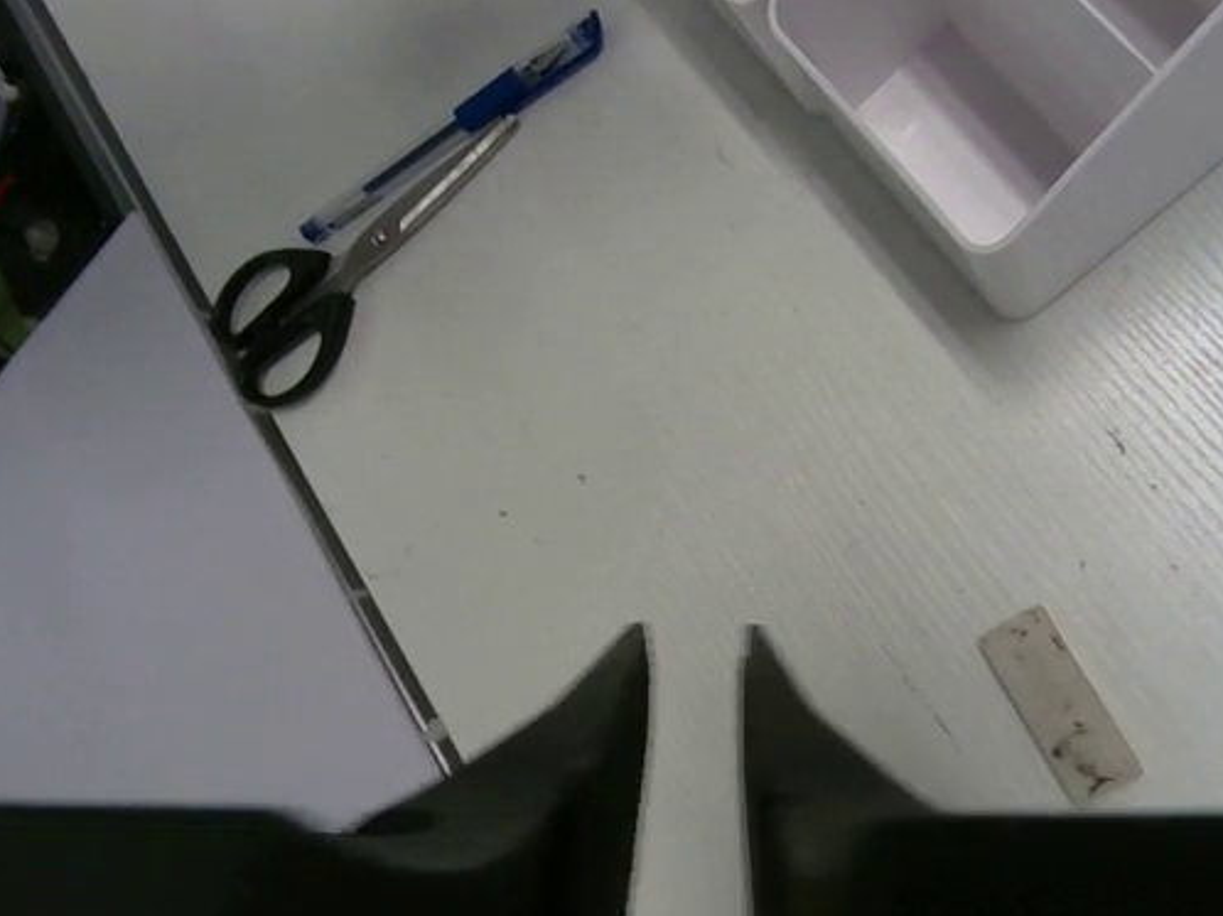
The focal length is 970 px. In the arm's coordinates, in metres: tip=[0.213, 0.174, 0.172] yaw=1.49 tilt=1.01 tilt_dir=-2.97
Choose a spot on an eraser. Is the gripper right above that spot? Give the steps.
Eraser: pixel (1059, 703)
Spot straight below the gripper: (903, 636)
Gap right in the picture ≈ 0.046 m
Gap up in the picture ≈ -0.018 m
Picture right, in the arm's axes = (cos(yaw), sin(yaw)) = (cos(1.49), sin(1.49)) = (0.081, 0.997)
Picture up, in the arm's axes = (-sin(yaw), cos(yaw)) = (-0.997, 0.081)
Move = gap right * picture right + gap up * picture up = 0.046 * (0.081, 0.997) + (-0.018) * (-0.997, 0.081) = (0.022, 0.044) m
New position = tip + move = (0.213, 0.174) + (0.022, 0.044) = (0.235, 0.218) m
Length of the move = sqrt(0.022^2 + 0.044^2) = 0.049 m
Lined up (within 0.02 m)? 0.049 >= 0.02, so no
